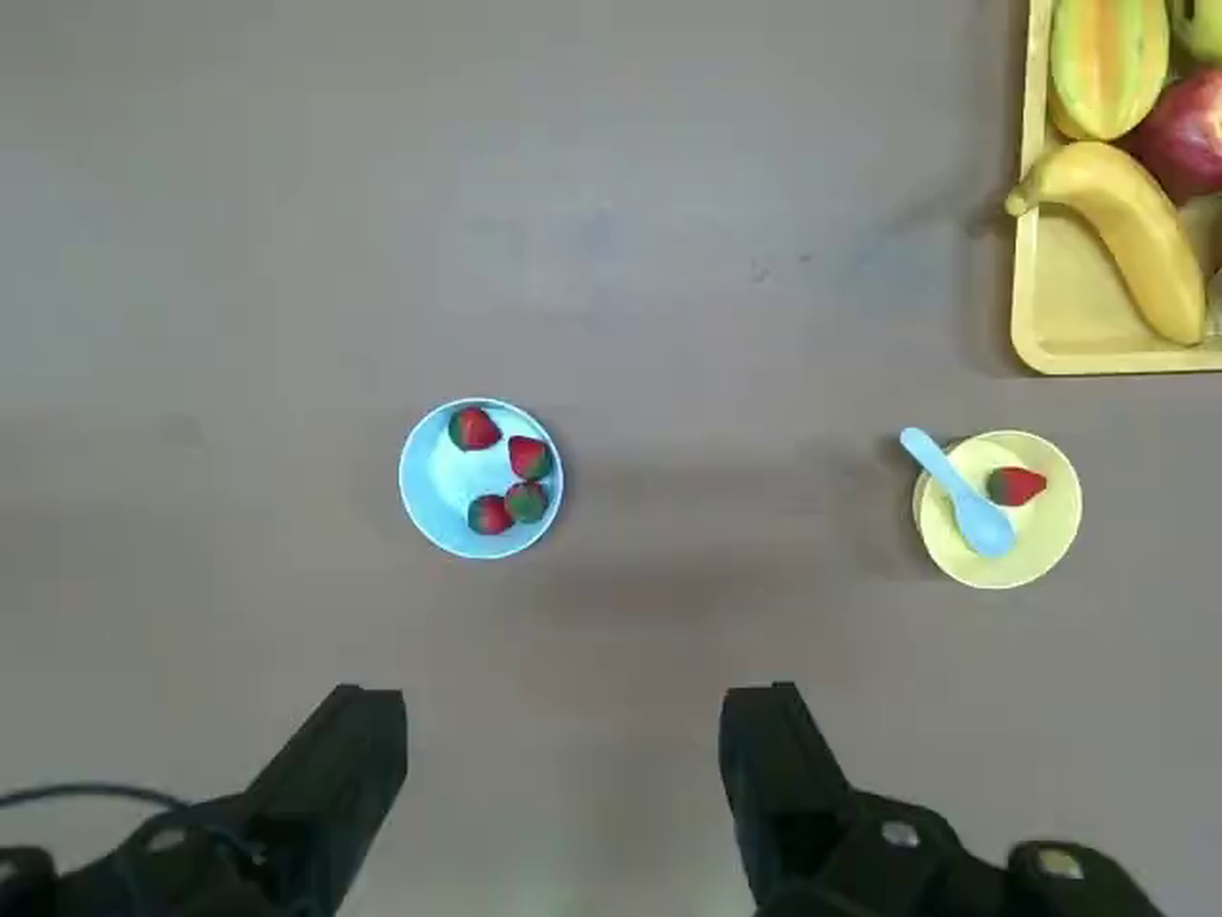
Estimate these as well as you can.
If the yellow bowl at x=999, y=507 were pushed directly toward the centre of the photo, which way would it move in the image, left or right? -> Left.
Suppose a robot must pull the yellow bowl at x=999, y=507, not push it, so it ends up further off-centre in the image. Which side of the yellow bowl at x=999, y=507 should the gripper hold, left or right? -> Right.
